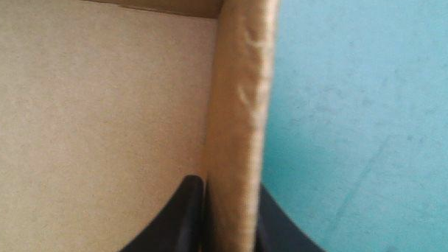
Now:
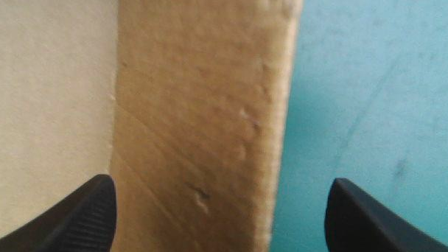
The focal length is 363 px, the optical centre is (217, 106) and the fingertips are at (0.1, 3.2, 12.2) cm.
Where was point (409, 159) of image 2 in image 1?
[398, 245]
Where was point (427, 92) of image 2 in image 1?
[415, 176]
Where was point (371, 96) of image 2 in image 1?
[359, 177]
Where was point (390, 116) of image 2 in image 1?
[379, 198]
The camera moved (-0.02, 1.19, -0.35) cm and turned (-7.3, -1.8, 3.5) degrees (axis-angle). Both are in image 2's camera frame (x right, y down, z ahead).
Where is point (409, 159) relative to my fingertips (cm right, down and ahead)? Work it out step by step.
Same point in image 1: (398, 245)
Lens distortion: small
Corrected for the turn = (398, 245) rotated by (7.3, 1.8, -3.5) degrees = (412, 185)
Disparity in y = 185 - 159 = 26 px
Pixels from centre = 185 - 106 = 79 px
Depth = (focal length * move down - pixels from centre * move ahead) / disparity = (363 * 1.19 - 79 * (-0.35)) / 26 = (431.97 - (-27.65)) / 26 = 459.62 / 26 = 17.7 cm
Right of the camera = (x - centre x) * depth / focal length = (409 - 217) * 17.7 / 363 = 9.4 cm
Down from the camera = (y - centre y) * depth / focal length = (159 - 106) * 17.7 / 363 = 2.6 cm
From the fingertips = (right, down, depth) - fingertips = (9.4, 2.6, 17.7) - (0.1, 3.2, 12.2) = (9.3, -0.6, 5.5) cm
Between the fingers? no
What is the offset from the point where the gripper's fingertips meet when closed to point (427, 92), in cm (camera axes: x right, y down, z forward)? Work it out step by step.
Same point in image 1: (415, 176)
Lens distortion: small
Corrected for the turn = (415, 176) rotated by (7.3, 1.8, -3.5) degrees = (430, 117)
Disparity in y = 117 - 92 = 25 px
Pixels from centre = 117 - 106 = 11 px
Depth = (focal length * move down - pixels from centre * move ahead) / disparity = (363 * 1.19 - 11 * (-0.35)) / 25 = (431.97 - (-3.85)) / 25 = 435.82 / 25 = 17.4 cm
Right of the camera: about 9.9 cm
Down from the camera: about -0.7 cm
From the fingertips = (right, down, depth) - fingertips = (9.9, -0.7, 17.4) - (0.1, 3.2, 12.2) = (9.8, -3.9, 5.2) cm
Between the fingers? no
